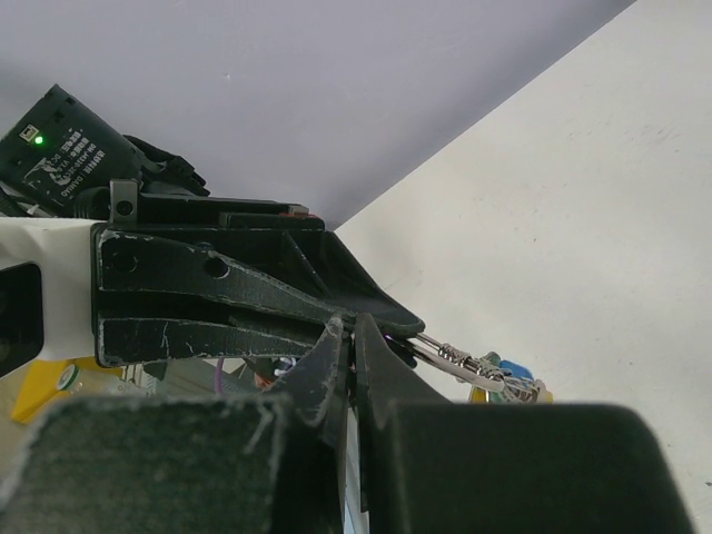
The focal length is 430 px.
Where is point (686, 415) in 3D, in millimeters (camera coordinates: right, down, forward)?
(283, 125, 369)

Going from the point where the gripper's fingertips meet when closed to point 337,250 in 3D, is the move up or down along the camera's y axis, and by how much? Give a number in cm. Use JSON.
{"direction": "up", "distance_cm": 2.7}

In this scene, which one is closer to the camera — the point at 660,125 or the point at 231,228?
the point at 231,228

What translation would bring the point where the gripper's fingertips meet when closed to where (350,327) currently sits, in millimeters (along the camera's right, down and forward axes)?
(-1, 1, -8)

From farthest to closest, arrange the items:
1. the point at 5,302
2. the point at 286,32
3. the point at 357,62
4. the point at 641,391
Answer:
the point at 357,62 > the point at 286,32 > the point at 641,391 > the point at 5,302

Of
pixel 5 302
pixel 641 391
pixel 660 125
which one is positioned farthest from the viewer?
pixel 660 125

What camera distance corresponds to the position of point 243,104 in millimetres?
695

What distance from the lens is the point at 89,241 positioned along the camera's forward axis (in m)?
0.174

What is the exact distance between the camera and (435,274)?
0.619 meters

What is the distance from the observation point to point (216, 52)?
0.639 metres

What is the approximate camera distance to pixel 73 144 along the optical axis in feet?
0.693

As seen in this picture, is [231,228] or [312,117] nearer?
[231,228]

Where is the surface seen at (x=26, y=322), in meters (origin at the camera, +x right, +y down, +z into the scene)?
(-0.128, 0.020, 0.166)

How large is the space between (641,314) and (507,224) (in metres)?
0.210

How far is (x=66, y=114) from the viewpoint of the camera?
0.211 m

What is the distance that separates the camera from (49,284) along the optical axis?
0.564ft

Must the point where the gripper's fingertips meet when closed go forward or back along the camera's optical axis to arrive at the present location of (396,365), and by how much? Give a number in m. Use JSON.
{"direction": "back", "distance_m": 0.053}

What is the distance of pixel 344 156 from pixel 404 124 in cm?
12.4

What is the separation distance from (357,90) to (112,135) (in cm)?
56.7

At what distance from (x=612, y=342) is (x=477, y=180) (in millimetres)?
329

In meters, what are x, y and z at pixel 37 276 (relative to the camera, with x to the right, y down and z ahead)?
(-0.125, 0.003, 0.168)

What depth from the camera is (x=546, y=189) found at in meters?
0.590

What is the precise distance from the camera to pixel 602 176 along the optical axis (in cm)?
55.1

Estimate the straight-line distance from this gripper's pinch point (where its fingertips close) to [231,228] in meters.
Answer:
0.074

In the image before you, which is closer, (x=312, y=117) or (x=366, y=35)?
(x=366, y=35)

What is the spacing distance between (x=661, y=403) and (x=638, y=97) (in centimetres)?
42.7

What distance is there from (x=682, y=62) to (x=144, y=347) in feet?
2.403
